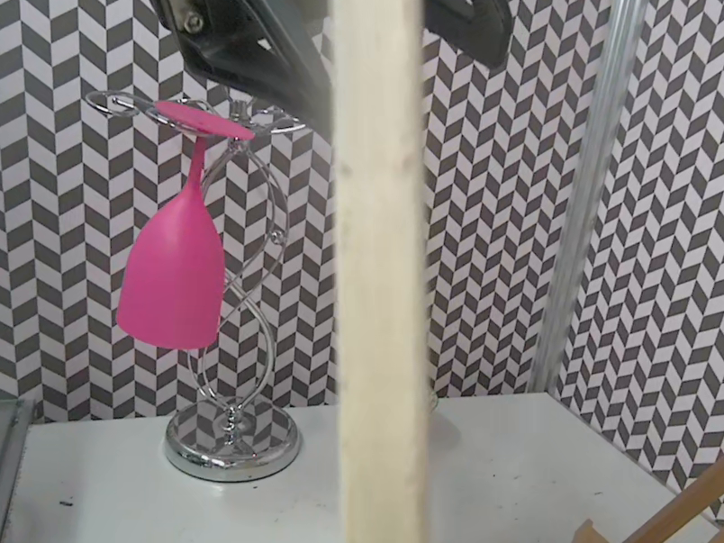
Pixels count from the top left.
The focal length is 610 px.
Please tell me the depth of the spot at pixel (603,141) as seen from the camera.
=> approximately 81.9 centimetres
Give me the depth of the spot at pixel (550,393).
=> approximately 90.9 centimetres
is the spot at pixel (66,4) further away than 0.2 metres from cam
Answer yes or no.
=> yes
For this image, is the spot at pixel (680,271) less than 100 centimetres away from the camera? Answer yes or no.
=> yes
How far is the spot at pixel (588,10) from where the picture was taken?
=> approximately 79.6 centimetres
